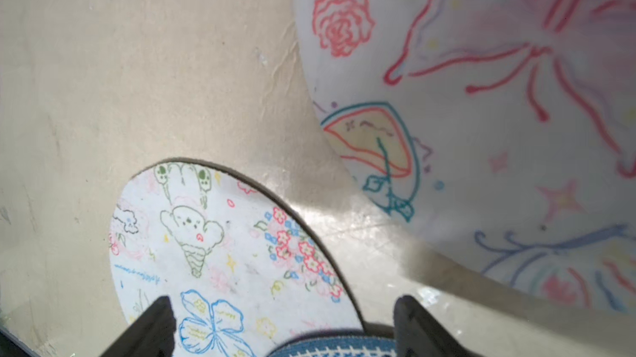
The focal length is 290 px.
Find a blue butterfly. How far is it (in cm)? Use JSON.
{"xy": [208, 330], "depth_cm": 16.9}
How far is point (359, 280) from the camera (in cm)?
11.7
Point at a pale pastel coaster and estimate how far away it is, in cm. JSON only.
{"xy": [205, 245], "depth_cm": 15.1}
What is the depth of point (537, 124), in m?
0.078
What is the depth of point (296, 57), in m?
0.103
